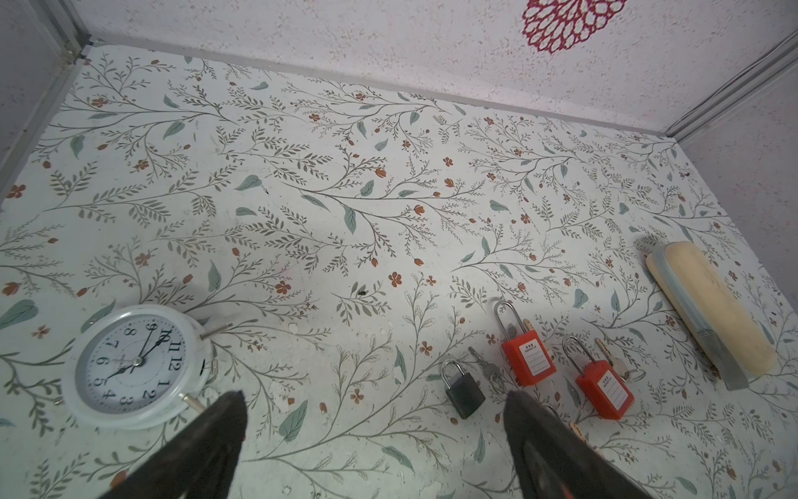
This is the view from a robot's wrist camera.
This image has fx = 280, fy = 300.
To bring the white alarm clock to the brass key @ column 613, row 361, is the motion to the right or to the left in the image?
Right.
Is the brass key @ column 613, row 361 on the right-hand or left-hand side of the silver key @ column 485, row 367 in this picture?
Right.
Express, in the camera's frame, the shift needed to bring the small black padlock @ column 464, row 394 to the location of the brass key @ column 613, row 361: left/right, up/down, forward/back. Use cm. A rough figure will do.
Right: 21 cm; up: 1 cm; forward: 7 cm.
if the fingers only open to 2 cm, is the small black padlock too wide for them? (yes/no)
Yes.
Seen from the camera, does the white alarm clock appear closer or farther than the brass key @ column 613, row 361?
Closer.
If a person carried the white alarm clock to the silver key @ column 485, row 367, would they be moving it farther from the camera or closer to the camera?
Farther.
